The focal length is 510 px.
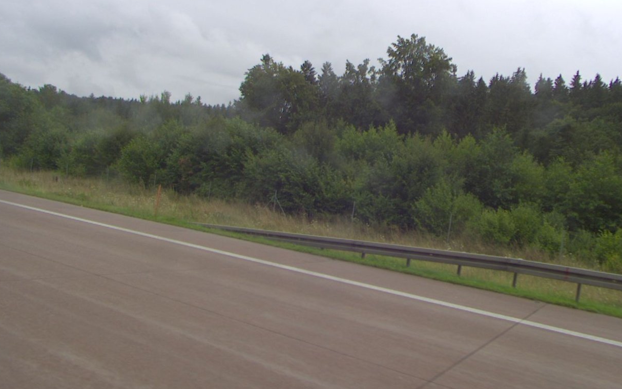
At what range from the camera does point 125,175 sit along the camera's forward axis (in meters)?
38.0

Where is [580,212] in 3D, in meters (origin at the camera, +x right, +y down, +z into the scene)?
(16.52, 1.06, 30.03)

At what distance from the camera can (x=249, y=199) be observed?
33.3 m

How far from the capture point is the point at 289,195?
3054 cm

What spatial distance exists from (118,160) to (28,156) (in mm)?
12207

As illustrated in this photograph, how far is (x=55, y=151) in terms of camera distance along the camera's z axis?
161 ft

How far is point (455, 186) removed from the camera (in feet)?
102

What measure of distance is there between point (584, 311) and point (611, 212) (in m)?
24.2

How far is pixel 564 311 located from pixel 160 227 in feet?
36.9

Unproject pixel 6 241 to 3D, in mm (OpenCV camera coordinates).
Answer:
(-5366, 805, 9274)

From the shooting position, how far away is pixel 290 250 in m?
13.7

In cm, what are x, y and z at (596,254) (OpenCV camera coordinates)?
(1453, 292, 2487)

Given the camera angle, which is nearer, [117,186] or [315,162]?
[315,162]

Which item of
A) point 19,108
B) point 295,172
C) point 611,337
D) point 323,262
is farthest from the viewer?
point 19,108

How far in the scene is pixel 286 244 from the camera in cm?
1440

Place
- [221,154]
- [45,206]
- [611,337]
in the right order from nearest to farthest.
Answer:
[611,337] < [45,206] < [221,154]

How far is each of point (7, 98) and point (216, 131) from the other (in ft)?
152

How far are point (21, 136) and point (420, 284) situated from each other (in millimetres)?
62215

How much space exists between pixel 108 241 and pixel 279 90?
222 ft

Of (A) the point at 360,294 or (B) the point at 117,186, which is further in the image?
(B) the point at 117,186

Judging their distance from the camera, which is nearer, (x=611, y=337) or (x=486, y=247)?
(x=611, y=337)

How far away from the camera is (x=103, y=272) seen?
7.67 m

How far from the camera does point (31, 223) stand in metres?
12.3
